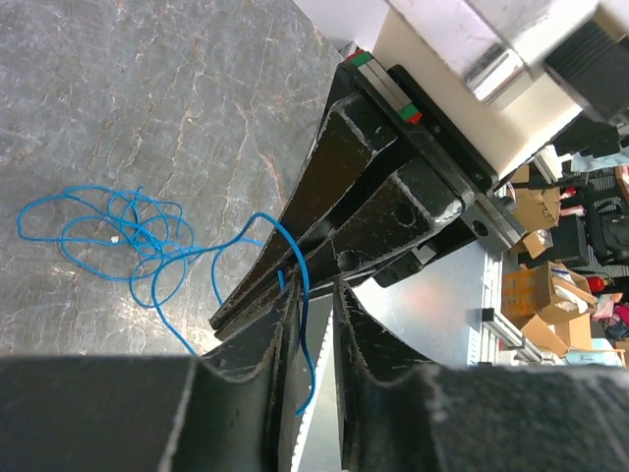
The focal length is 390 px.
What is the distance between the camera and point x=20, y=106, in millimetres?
Around 315 millimetres
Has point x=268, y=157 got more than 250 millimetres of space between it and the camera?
Yep
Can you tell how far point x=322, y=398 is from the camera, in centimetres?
Around 46.4 centimetres
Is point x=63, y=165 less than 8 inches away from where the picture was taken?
Nope
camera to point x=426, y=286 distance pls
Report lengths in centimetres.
Around 66.8 centimetres
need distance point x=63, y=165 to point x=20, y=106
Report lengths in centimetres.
Around 5.5 centimetres
